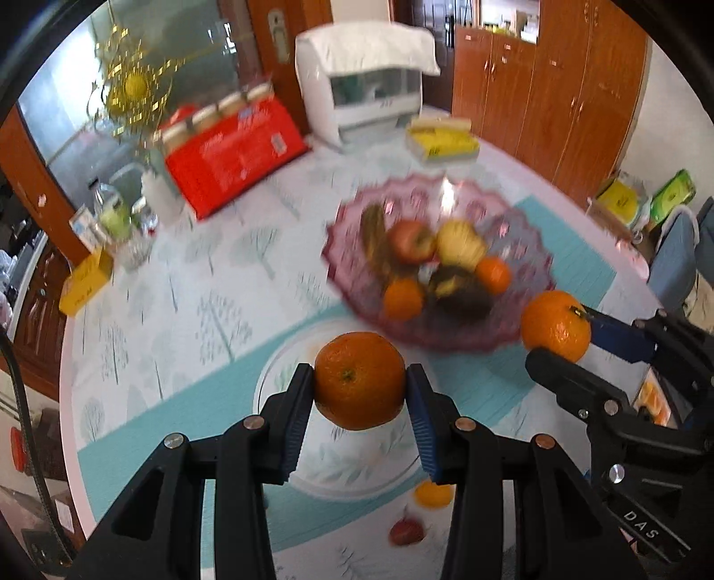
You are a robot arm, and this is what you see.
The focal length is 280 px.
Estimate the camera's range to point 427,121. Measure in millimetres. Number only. 450
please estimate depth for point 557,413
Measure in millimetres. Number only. 237
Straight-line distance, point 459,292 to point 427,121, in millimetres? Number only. 397
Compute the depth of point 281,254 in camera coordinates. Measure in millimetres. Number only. 401
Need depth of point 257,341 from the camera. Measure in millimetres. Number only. 328
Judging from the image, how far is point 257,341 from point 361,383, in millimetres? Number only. 254
